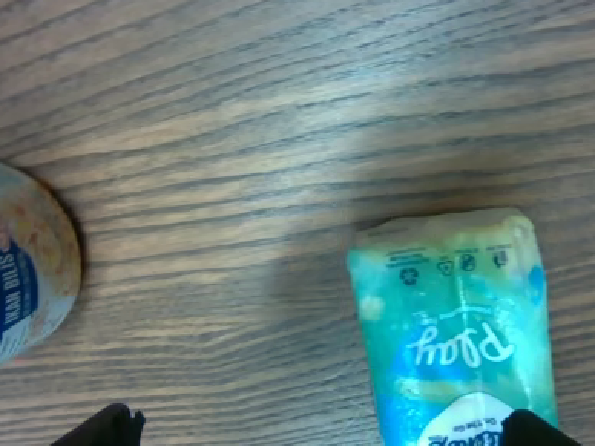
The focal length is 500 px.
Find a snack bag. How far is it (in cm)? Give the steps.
Pixel: (448, 276)
Endpoints: (368, 354), (548, 335)
Span in the image = √((548 - 368)² + (354 - 335)²) = 181 px
True span ≈ 4.8 cm
Depth = focal length × true span / span in the image = 500 × 4.8 / 181 = 13.3 cm
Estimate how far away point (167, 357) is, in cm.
17.7
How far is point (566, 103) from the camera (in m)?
0.143
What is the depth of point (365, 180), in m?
0.155
